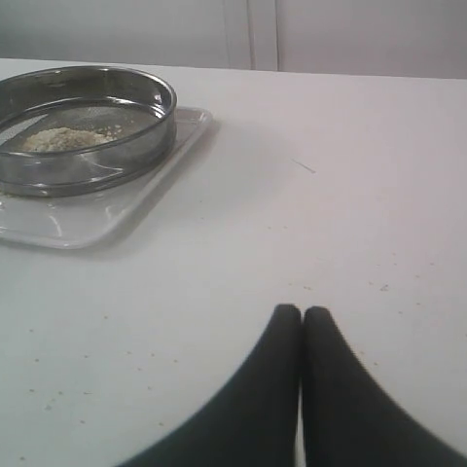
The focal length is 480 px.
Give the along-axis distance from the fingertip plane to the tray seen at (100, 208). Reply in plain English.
The fingertips would draw even with the tray seen at (100, 208) after a forward move of 30.7 cm.
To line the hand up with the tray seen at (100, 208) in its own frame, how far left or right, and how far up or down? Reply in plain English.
Aligning the claw with the tray seen at (100, 208) in gripper coordinates takes 17.6 cm to the left and 7.4 cm down.
